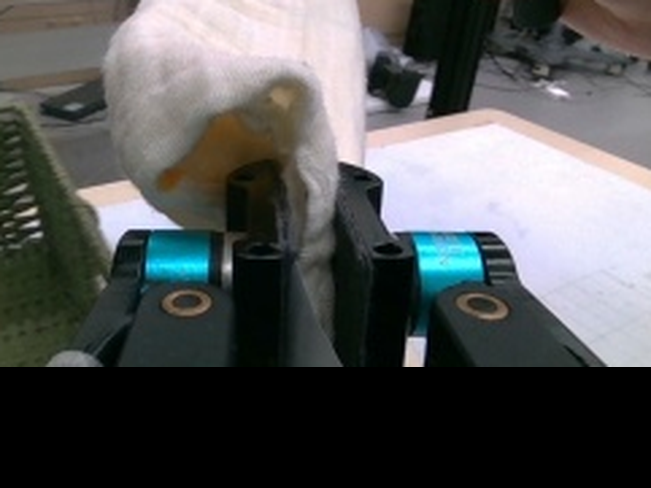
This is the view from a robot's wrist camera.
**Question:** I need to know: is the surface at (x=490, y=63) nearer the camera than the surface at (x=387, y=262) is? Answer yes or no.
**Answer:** no

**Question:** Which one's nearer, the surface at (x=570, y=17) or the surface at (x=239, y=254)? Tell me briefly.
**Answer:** That's the surface at (x=239, y=254).

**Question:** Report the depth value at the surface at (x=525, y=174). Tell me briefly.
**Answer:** 0.668 meters.

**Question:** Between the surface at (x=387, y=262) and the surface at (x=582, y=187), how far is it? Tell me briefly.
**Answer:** The distance is about 0.628 meters.

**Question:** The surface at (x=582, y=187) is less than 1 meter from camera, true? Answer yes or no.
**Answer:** yes

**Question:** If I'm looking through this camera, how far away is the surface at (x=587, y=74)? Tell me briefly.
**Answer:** I'd estimate 3.734 meters.

